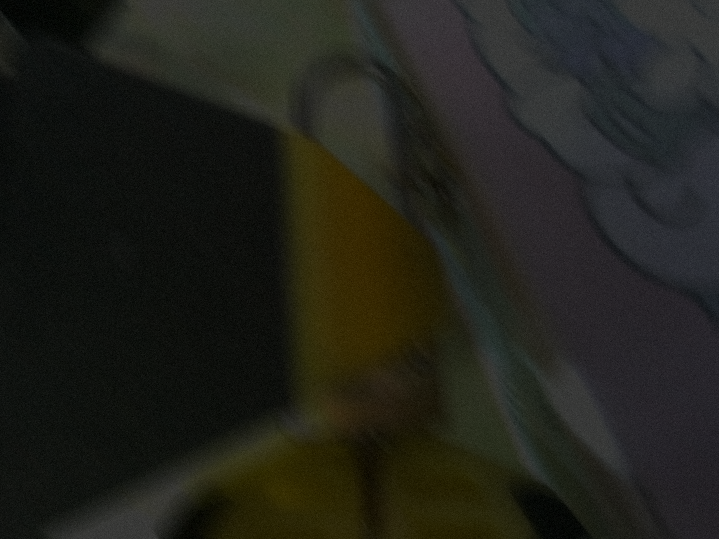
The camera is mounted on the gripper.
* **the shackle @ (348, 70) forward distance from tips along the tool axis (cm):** 3.7
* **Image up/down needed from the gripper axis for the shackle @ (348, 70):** up
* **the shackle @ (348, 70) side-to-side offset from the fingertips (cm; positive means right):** -0.5
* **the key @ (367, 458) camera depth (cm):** 7.5
